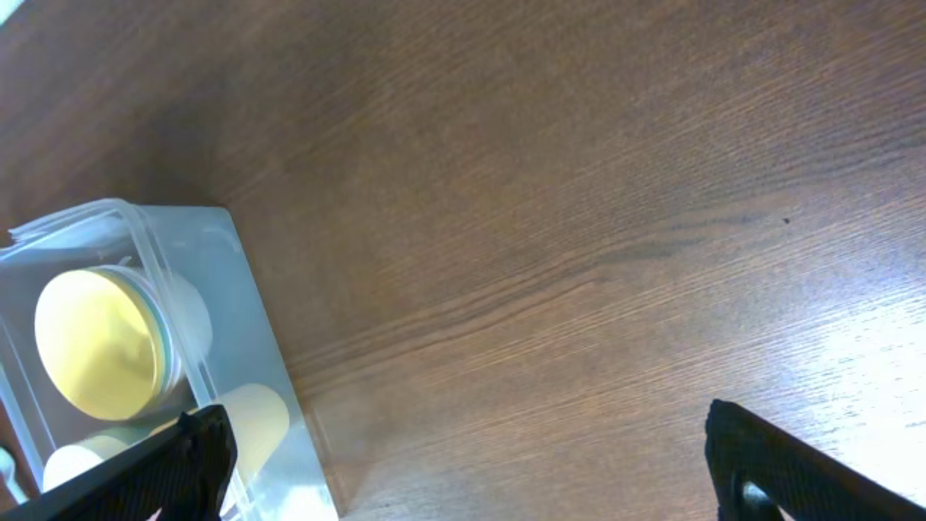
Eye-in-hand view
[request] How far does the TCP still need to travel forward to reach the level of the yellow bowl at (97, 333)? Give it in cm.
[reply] ~22.7 cm
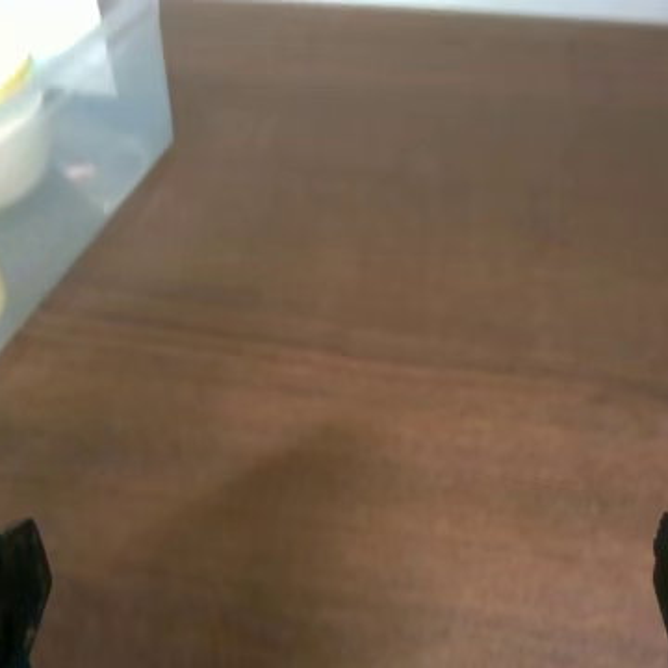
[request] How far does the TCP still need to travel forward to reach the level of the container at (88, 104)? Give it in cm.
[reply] ~23.0 cm
